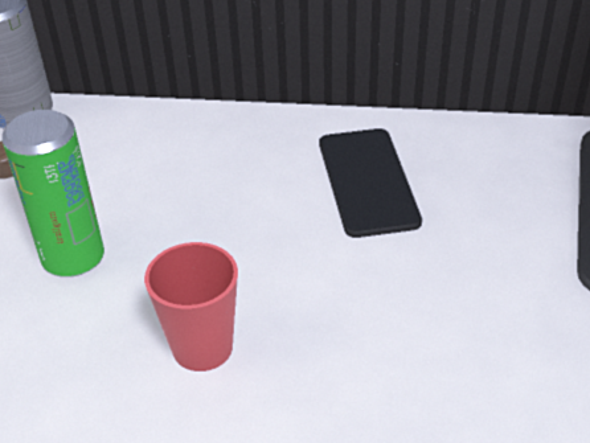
Prompt: Depth ordering question: the phone at <369, 183> in front of the can at <54, 191> relative to the camera?
(A) No
(B) Yes
Response: A

Prompt: i need the depth for the spot at <44, 147>
(A) 672 mm
(B) 464 mm
Response: A

Prompt: Let me know the depth of the spot at <28, 114>.
(A) 700 mm
(B) 435 mm
Response: A

